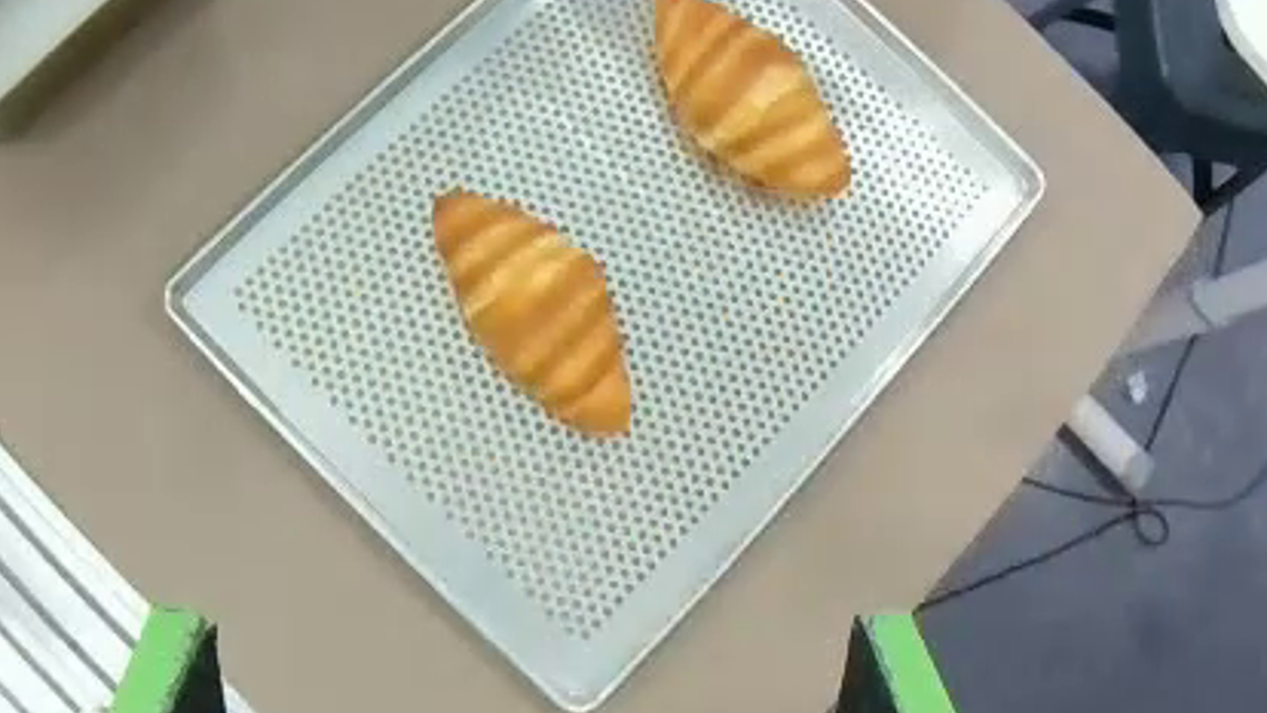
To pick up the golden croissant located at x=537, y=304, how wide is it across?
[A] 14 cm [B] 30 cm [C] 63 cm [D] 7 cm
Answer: D
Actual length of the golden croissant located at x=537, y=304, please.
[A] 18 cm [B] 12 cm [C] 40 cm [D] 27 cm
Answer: B
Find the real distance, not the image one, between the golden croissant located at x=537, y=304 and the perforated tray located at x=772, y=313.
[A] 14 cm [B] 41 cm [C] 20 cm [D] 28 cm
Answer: A
